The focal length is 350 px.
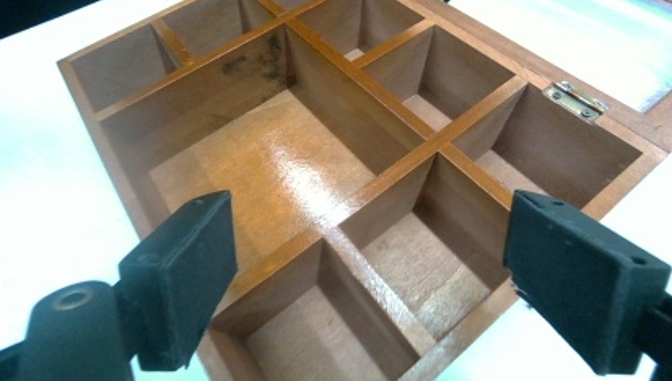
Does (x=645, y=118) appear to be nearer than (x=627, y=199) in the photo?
Yes

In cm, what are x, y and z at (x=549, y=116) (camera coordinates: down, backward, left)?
(-3.6, -17.1, -10.4)

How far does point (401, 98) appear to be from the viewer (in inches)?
9.09

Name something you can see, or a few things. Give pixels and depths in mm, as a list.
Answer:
- brass hinge (575,100): 164 mm

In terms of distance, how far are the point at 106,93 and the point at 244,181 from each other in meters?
0.118

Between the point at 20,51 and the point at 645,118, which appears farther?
the point at 20,51

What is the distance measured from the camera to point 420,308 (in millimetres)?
168

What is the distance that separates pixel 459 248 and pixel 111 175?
174 mm

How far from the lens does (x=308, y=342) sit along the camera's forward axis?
0.166 metres

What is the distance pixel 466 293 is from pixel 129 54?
250mm

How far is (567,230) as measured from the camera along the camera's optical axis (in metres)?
0.072

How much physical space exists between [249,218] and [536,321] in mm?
154

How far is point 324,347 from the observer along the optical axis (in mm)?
164

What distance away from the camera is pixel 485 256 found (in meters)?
0.172

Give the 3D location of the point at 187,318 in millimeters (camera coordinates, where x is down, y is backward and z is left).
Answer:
(26, -73, 31)

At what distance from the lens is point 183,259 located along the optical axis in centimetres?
7.0

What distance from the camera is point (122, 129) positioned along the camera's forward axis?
0.196 metres

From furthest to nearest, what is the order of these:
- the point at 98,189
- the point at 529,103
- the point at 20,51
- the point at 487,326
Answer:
the point at 20,51
the point at 98,189
the point at 529,103
the point at 487,326
